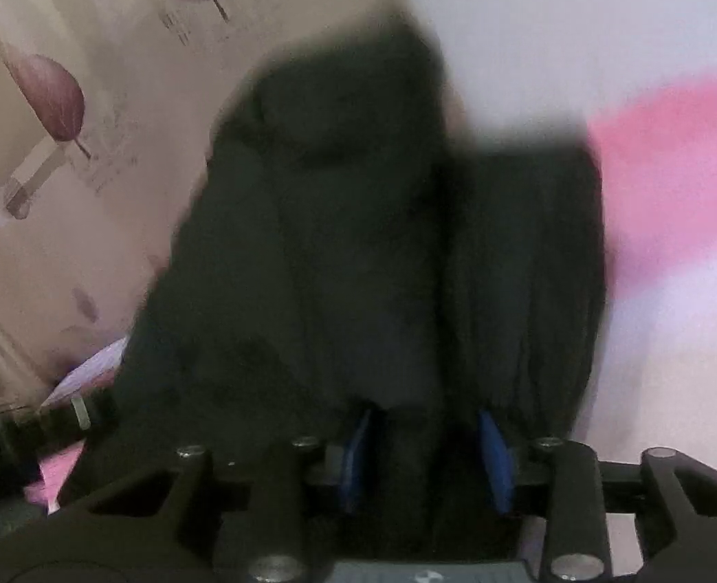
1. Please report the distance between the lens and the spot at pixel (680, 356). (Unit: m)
~0.201 meters
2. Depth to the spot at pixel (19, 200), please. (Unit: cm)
~71.7 centimeters
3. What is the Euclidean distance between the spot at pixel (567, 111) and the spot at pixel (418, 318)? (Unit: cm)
~43.8 centimeters
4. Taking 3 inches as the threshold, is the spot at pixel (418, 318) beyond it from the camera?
Yes
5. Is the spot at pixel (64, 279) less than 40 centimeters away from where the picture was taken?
No
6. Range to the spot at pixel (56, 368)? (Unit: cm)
~87.6 centimeters
